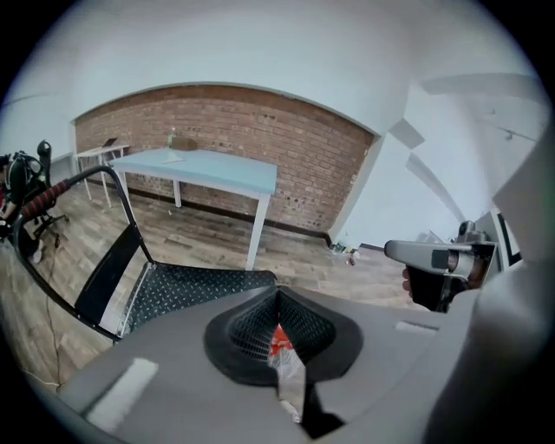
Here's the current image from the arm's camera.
Prompt: What's the depth of point (367,266) in this frame (centimeters)?
Response: 145

Prompt: Where in the image do you see the brick wall, and how far from the camera (in centimeters)?
Response: (259,146), 118 centimeters

Prompt: Would you say the light blue table sits under 40 centimeters away from the camera? Reply YES or NO.
Response: NO

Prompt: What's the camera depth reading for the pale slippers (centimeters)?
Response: No pale slippers visible

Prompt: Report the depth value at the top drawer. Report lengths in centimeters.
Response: No top drawer visible

